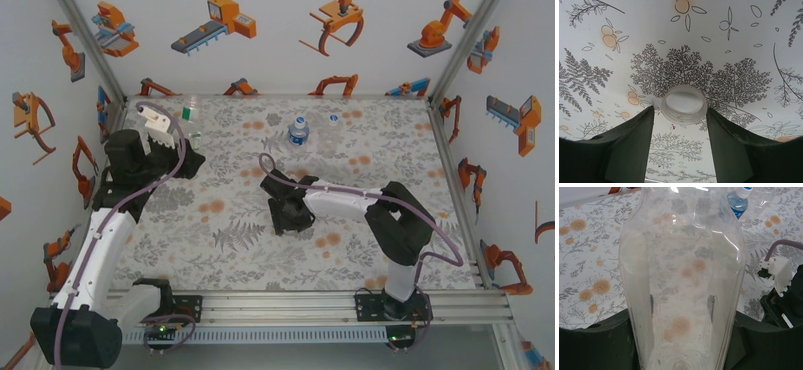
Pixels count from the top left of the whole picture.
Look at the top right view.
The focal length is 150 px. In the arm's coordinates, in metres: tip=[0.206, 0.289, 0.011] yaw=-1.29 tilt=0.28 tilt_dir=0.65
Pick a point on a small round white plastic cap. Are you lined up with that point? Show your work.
Small round white plastic cap: pixel (683, 104)
Going straight down, the gripper lands at: (679, 110)
Gap right in the image ≈ 0.003 m
Gap up in the image ≈ 0.008 m
Image right, in the arm's axes = (cos(yaw), sin(yaw)) = (cos(-1.29), sin(-1.29)) = (0.277, -0.961)
Image up, in the arm's axes = (-sin(yaw), cos(yaw)) = (0.961, 0.277)
Move = gap right × image right + gap up × image up = 0.003 × (0.277, -0.961) + 0.008 × (0.961, 0.277) = (0.009, -0.001) m
Goal = tip + move = (0.206, 0.289) + (0.009, -0.001) = (0.215, 0.288) m
Length of the move = √(0.009² + (-0.001)²) = 0.009 m
Lined up (within 0.02 m)? 0.009 < 0.02, so yes
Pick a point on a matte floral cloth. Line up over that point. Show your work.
Matte floral cloth: pixel (673, 38)
Going straight down, the gripper lands at: (679, 110)
Gap right in the image ≈ -0.005 m
Gap up in the image ≈ 0.070 m
Image right, in the arm's axes = (cos(yaw), sin(yaw)) = (cos(-1.29), sin(-1.29)) = (0.277, -0.961)
Image up, in the arm's axes = (-sin(yaw), cos(yaw)) = (0.961, 0.277)
Move = gap right × image right + gap up × image up = -0.005 × (0.277, -0.961) + 0.070 × (0.961, 0.277) = (0.066, 0.024) m
Goal = tip + move = (0.206, 0.289) + (0.066, 0.024) = (0.272, 0.313) m
Length of the move = √(0.066² + 0.024²) = 0.070 m
Already lined up (within 0.02 m)? 0.070 ≥ 0.02, so no
